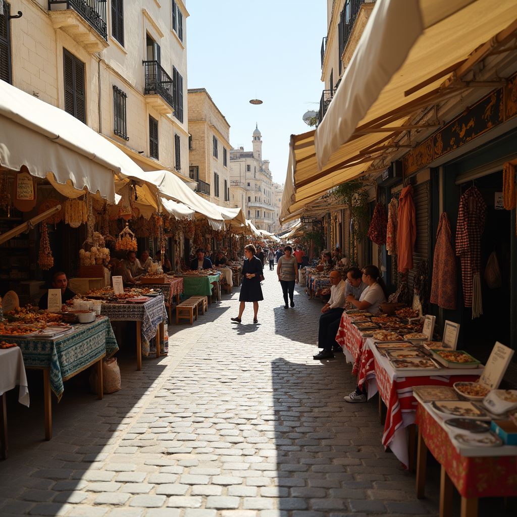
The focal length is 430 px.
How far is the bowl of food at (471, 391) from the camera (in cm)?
312.1
